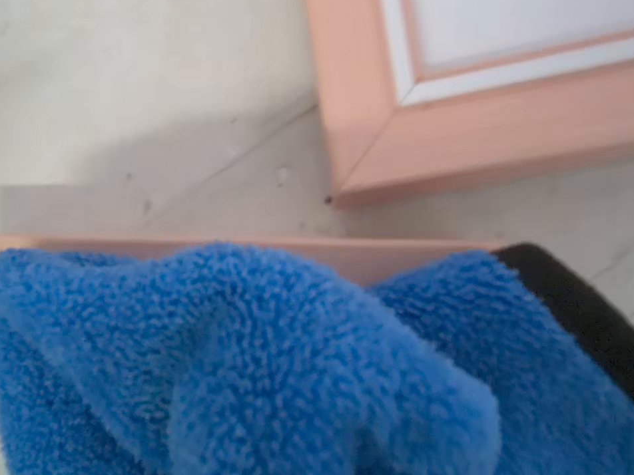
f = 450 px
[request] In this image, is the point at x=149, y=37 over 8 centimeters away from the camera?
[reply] yes
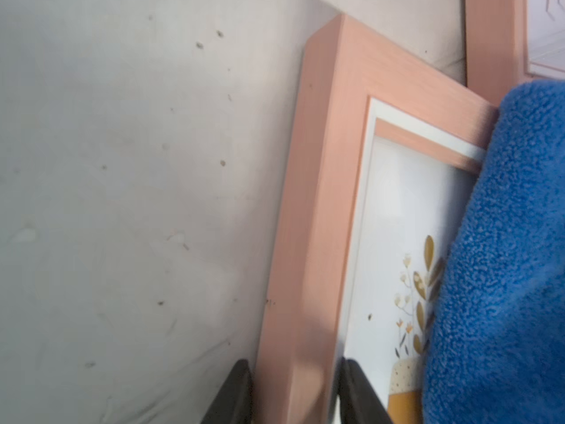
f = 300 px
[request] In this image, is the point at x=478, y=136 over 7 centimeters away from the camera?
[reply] yes
